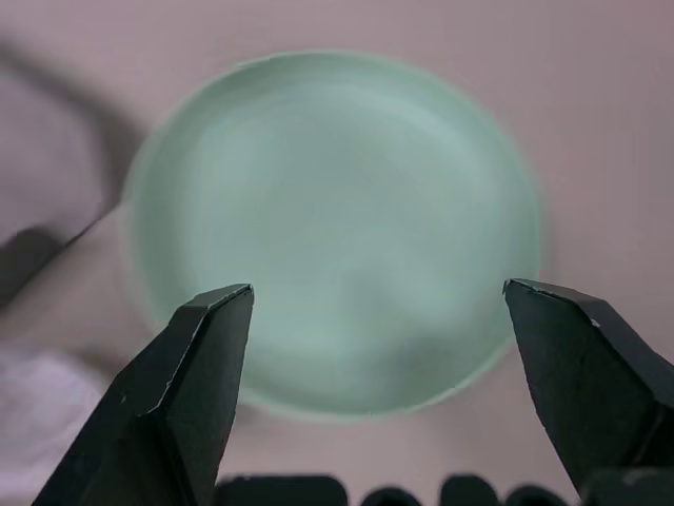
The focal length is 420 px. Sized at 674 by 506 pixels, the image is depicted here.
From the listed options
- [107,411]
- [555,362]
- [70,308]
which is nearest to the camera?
[107,411]

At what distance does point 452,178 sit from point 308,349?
0.407ft

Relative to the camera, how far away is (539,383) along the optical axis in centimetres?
8.6

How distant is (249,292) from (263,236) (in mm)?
109

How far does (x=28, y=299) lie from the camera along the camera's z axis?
0.19m

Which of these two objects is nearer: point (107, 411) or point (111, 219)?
point (107, 411)

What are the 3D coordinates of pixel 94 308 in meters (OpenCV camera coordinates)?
(-0.107, 0.025, 0.188)

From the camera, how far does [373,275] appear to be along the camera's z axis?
20.6cm

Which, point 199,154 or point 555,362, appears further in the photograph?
point 199,154

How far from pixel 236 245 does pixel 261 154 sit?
0.174 feet

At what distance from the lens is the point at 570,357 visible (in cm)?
7.7

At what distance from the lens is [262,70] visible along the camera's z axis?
22.7 cm

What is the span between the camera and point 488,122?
24.6cm

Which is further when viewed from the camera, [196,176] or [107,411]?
[196,176]

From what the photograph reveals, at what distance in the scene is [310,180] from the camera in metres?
0.22

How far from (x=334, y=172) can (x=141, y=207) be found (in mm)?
99

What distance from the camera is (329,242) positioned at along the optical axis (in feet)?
0.68

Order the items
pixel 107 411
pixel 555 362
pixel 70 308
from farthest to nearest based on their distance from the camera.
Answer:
pixel 70 308 > pixel 555 362 > pixel 107 411

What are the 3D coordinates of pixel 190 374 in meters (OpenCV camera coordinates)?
(-0.022, 0.019, 0.066)

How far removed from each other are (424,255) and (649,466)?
0.16 metres

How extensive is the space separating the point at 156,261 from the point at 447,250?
0.473 feet

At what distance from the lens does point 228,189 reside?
0.22 metres

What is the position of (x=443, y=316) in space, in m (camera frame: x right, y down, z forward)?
(0.056, 0.030, 0.199)
